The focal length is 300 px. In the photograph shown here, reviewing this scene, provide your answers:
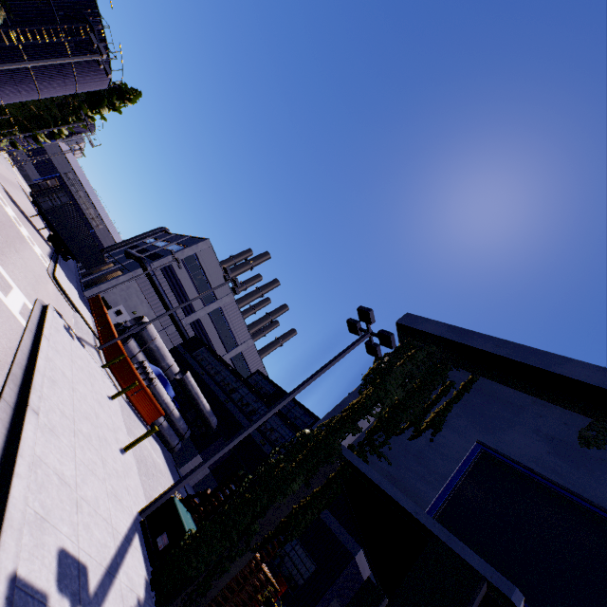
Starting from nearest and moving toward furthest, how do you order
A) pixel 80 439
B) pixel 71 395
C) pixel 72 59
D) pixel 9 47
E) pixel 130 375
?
pixel 80 439
pixel 71 395
pixel 130 375
pixel 72 59
pixel 9 47

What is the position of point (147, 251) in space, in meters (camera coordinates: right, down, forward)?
(-22.97, -7.61, 44.69)

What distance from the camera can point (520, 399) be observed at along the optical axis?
8.61 m

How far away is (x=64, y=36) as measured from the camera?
937 inches

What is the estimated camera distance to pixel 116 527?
6625 mm

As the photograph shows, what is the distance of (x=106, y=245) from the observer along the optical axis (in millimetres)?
72125

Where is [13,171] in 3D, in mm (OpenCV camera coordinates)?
(-42722, -19508, 44750)

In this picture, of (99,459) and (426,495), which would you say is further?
(99,459)

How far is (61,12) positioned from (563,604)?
128ft

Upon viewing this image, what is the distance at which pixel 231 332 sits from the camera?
44438mm

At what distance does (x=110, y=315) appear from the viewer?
34.8 m

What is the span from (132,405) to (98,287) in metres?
20.4

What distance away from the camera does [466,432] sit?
27.0 feet

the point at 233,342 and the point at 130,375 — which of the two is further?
the point at 233,342

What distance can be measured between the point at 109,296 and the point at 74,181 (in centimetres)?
4986

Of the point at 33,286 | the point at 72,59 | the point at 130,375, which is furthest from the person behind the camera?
the point at 72,59

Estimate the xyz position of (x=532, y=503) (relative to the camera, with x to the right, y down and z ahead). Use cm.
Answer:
(497, 433, 659)

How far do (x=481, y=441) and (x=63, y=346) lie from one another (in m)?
14.3

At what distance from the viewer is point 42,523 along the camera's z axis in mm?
4473

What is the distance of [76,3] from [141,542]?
34.8 m

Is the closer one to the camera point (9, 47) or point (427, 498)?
point (427, 498)

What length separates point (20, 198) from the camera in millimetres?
31562

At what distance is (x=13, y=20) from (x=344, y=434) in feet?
114
